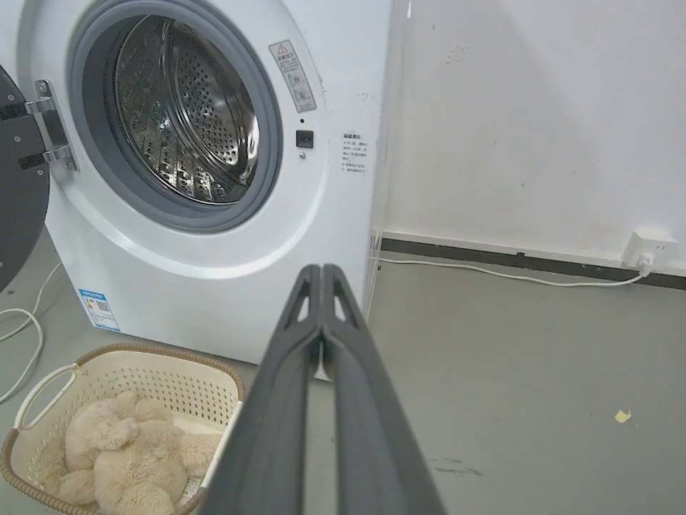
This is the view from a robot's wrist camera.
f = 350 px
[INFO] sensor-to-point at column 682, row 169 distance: 34 inches.
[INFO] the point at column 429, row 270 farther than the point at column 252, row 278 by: 19 inches.
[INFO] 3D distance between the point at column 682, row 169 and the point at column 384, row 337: 32 inches.
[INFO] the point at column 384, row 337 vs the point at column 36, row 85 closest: The point at column 36, row 85.
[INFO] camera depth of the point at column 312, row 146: 18 inches.
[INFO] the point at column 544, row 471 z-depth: 23 inches.
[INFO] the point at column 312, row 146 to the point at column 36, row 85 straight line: 17 inches.
